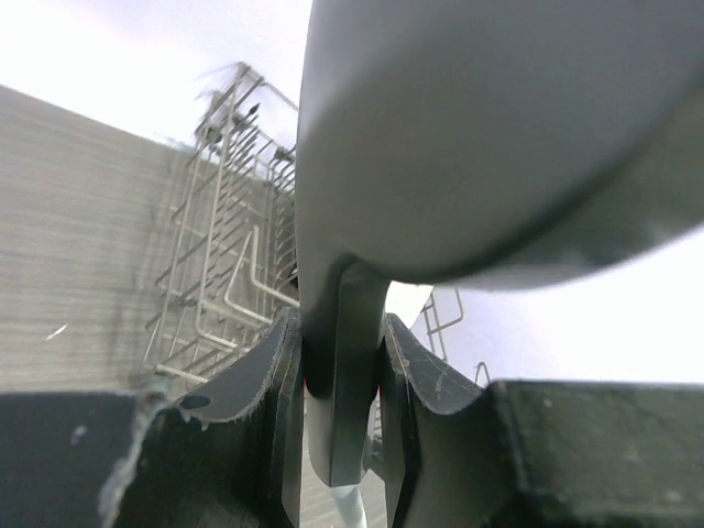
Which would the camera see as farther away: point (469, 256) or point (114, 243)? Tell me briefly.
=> Point (114, 243) sits farther back.
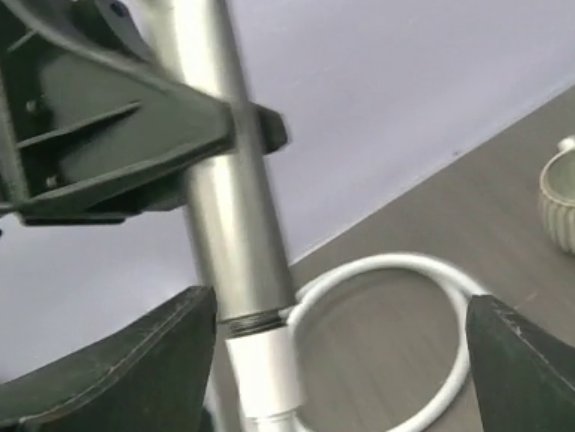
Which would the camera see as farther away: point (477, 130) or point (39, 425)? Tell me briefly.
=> Point (477, 130) sits farther back.
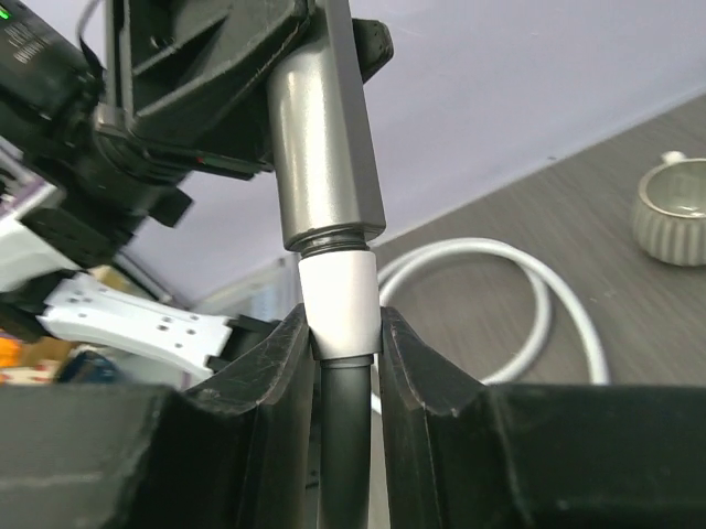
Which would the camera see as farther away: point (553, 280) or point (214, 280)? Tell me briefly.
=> Point (214, 280) sits farther back.
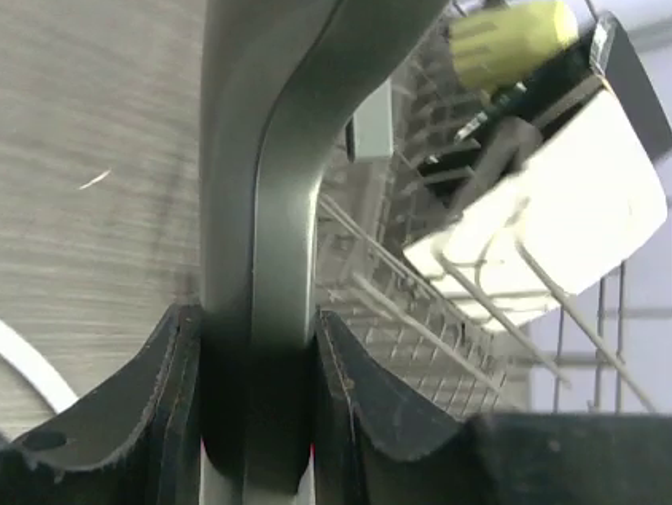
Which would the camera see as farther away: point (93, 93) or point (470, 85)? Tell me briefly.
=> Point (470, 85) sits farther back.
